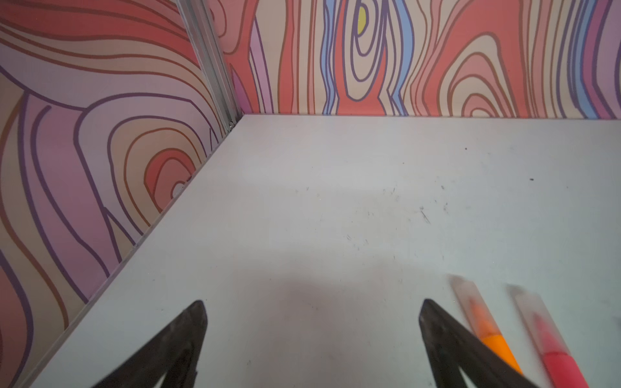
From the fingertips, the nearer of the translucent whitish pen cap at pixel column 548, row 341 and the orange pen at pixel column 479, row 317 is the orange pen.
With respect to the gripper tips, the lateral displacement of the pink pen at pixel column 561, row 367 is 15.8 cm right.
Only counting the approach direction, the pink pen at pixel column 561, row 367 is forward of the fingertip plane by 1.2 cm.
In image space, the end effector points at the pink pen at pixel column 561, row 367 after moving down.
